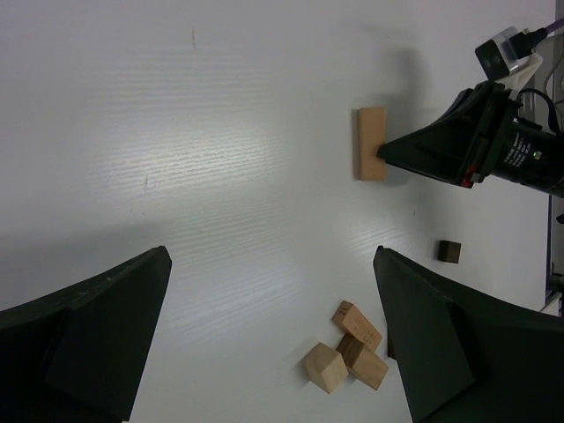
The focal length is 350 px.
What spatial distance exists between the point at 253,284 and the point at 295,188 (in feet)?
0.312

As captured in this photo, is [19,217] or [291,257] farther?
[291,257]

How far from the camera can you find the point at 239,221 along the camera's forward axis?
0.947 feet

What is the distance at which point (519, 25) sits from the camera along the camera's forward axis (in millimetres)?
571

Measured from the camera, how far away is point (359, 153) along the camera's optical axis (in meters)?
0.367

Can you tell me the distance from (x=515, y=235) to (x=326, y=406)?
501 millimetres

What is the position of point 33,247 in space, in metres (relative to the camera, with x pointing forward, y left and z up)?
(0.205, 0.151, -0.021)

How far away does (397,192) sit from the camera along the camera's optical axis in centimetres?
41.4

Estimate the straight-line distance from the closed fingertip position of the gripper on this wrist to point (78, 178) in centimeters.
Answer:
14.6

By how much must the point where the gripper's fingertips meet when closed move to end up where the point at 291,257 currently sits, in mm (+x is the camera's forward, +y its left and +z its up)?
(176, -12, -25)

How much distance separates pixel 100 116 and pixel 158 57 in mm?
58

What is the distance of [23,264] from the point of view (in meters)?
0.203

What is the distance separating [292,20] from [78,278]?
0.265 meters

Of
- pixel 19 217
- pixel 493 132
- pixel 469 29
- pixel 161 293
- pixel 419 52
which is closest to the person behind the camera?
pixel 161 293

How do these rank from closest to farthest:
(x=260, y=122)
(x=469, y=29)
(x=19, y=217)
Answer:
(x=19, y=217) → (x=260, y=122) → (x=469, y=29)

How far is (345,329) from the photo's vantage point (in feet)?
1.213

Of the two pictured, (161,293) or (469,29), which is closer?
(161,293)

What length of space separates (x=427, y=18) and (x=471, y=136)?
0.603 ft

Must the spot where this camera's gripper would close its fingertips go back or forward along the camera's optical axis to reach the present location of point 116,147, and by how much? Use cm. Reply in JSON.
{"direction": "forward", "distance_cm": 7.9}

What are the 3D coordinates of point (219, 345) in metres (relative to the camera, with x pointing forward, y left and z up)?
(0.289, 0.055, -0.112)

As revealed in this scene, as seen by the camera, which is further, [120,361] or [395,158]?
[395,158]

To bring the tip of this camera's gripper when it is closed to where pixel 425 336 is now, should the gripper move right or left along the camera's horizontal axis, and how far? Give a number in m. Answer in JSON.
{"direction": "right", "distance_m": 0.046}

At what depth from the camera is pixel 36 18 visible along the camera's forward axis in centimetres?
19.7

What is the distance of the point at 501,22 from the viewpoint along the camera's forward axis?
0.534 meters

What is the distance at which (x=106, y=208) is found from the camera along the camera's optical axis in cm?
22.7

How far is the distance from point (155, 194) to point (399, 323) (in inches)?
7.51

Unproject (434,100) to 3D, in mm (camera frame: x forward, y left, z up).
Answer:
(444, -194, 144)
